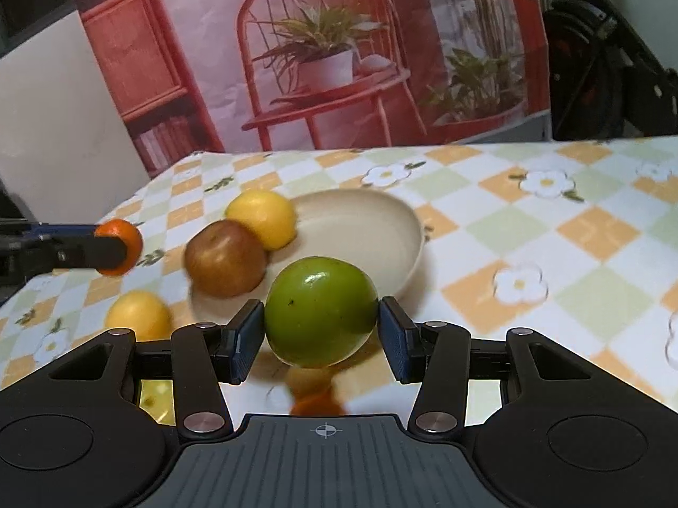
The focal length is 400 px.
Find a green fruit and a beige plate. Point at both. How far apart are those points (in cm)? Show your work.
Green fruit: pixel (323, 301), depth: about 13.2 cm
Beige plate: pixel (364, 227), depth: about 35.1 cm
Offset in the image plane: about 4.2 cm
Depth offset = 35.1 - 13.2 = 21.9 cm
Distance = sqrt(offset in the image plane^2 + depth offset^2) = sqrt(4.2^2 + 21.9^2) = 22.3 cm
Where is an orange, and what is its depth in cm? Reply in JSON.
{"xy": [123, 229], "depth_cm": 21.0}
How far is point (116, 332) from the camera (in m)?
0.089
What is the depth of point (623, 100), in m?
0.915
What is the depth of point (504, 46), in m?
1.010
